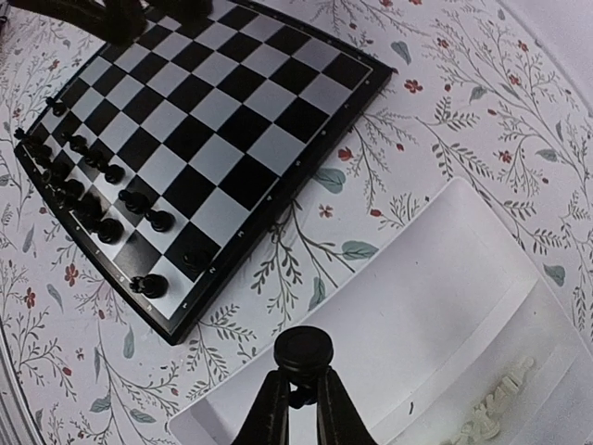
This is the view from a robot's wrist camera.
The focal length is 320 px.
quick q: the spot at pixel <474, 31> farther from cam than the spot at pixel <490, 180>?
yes
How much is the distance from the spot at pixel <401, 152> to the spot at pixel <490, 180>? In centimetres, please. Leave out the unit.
8.5
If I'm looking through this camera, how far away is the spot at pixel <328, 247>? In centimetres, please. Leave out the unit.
22.7
